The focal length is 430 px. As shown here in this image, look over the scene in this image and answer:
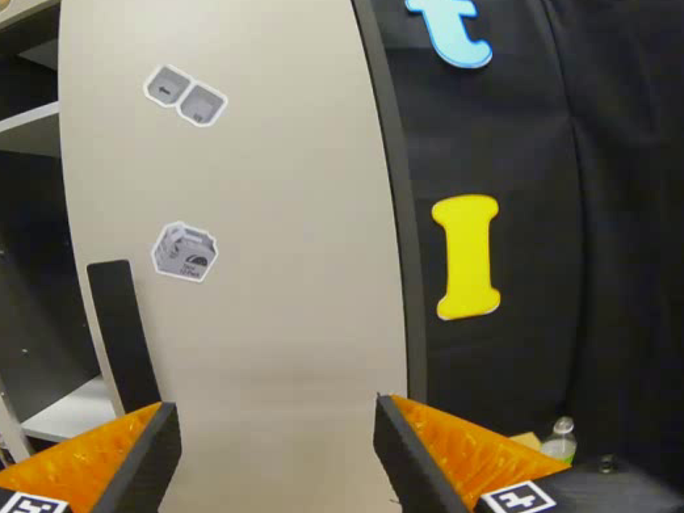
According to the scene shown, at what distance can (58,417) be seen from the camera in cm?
44.9

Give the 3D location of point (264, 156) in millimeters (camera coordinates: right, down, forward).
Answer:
(-60, -89, 317)

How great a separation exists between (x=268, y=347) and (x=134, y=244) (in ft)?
0.48

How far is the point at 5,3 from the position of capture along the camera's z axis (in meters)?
0.29

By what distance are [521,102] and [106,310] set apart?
1077 mm

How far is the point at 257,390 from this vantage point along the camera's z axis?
1.131ft

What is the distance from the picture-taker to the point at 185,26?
0.29 m

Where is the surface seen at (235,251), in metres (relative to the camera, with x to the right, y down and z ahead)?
(-0.083, -0.004, 0.323)

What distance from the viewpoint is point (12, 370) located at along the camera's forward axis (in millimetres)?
412

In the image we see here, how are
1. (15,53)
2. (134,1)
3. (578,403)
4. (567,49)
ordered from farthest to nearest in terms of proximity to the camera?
(578,403) → (567,49) → (15,53) → (134,1)

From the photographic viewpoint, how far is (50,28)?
36.2 cm

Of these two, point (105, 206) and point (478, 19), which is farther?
point (478, 19)

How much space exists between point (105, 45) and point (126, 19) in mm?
34

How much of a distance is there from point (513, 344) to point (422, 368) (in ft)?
2.70

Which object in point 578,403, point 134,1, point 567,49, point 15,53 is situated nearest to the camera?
point 134,1

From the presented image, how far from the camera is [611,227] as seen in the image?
3.044ft

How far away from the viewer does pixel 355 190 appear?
33.4cm

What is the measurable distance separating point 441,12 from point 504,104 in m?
0.32

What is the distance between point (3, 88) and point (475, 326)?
1143 mm

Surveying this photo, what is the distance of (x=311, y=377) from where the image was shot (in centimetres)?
35.0

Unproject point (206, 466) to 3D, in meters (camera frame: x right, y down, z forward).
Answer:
(-0.121, 0.240, 0.354)

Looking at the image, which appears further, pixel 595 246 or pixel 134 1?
pixel 595 246

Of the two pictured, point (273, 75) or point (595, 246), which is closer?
point (273, 75)
